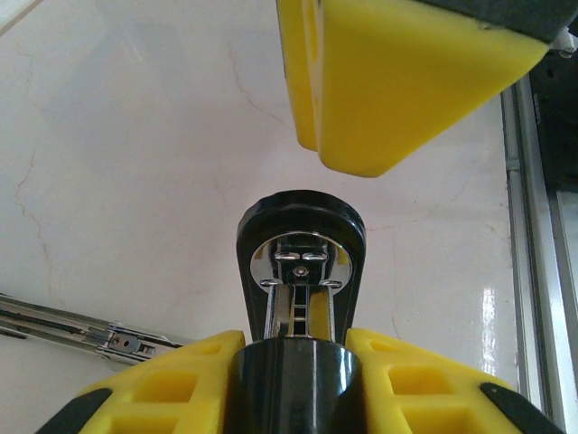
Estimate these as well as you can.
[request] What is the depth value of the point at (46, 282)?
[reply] It's about 30.3 cm away.
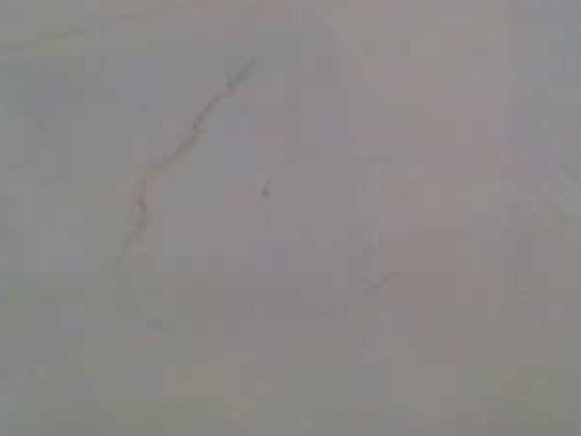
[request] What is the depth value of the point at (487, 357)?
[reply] It's about 17.1 cm away.
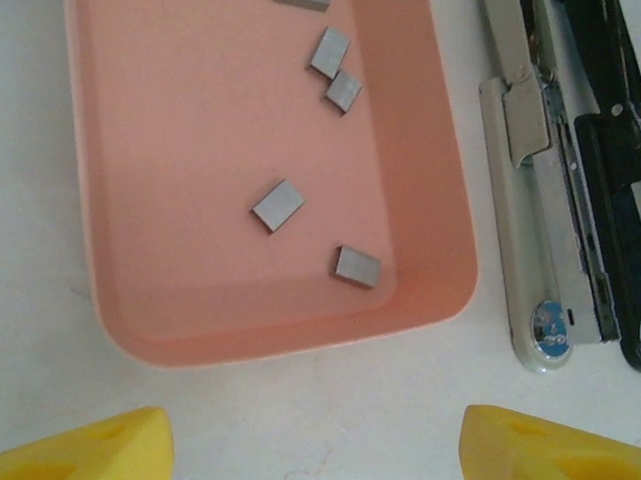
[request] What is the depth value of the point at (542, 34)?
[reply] It's about 24.2 cm away.
